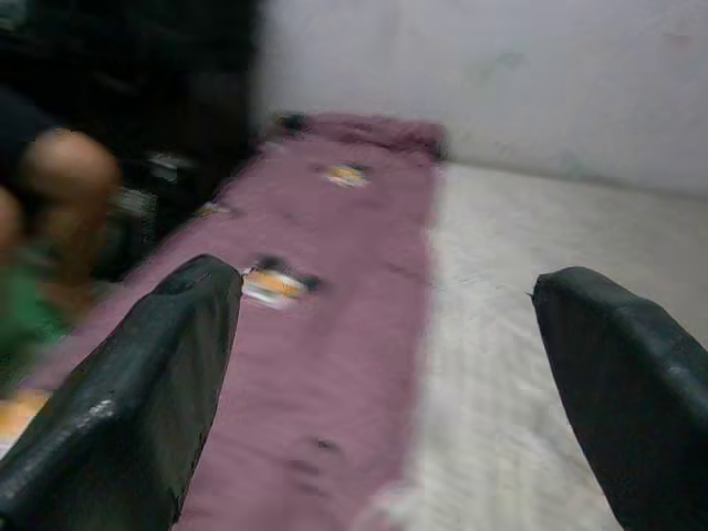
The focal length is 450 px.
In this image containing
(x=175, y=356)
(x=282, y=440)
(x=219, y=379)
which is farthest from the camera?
(x=282, y=440)

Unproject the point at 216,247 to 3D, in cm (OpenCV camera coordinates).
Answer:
(-24.5, -2.4, 80.6)

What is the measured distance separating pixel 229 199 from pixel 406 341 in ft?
1.738

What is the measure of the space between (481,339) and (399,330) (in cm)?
13.4

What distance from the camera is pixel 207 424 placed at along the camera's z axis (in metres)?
0.083

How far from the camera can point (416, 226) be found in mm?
913

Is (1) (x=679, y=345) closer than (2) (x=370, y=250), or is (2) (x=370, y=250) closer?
(1) (x=679, y=345)

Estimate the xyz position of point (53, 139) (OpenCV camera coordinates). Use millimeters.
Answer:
(-582, -235, 878)

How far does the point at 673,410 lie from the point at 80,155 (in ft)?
3.445

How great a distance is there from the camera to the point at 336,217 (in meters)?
0.923

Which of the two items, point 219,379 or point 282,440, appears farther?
point 282,440

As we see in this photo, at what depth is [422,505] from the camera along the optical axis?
0.459 metres

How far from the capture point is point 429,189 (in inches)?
42.38

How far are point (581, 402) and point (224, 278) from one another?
0.238ft

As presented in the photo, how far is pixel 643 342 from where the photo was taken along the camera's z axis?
0.222 feet

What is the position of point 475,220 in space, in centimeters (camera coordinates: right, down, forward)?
(27.4, -9.0, 101.9)

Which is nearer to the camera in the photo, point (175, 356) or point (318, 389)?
point (175, 356)

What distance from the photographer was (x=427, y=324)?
2.249 feet

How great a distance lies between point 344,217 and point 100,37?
640mm

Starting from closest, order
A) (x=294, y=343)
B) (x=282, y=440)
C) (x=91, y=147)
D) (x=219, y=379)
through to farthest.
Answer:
(x=219, y=379)
(x=282, y=440)
(x=294, y=343)
(x=91, y=147)

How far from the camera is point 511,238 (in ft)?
3.147

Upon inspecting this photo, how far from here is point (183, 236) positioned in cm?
84.8
